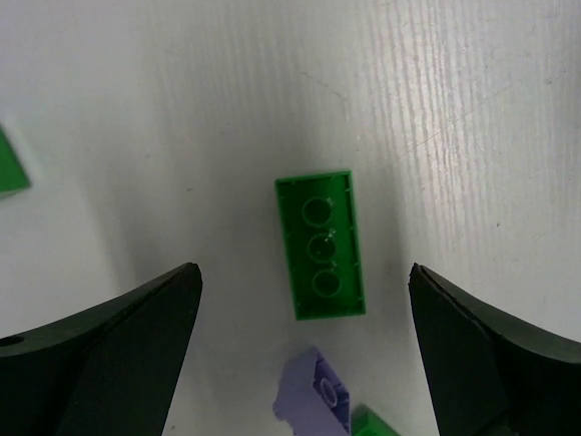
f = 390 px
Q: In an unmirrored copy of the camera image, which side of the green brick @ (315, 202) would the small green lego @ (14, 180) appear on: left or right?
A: left
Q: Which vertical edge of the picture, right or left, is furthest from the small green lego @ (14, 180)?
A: right
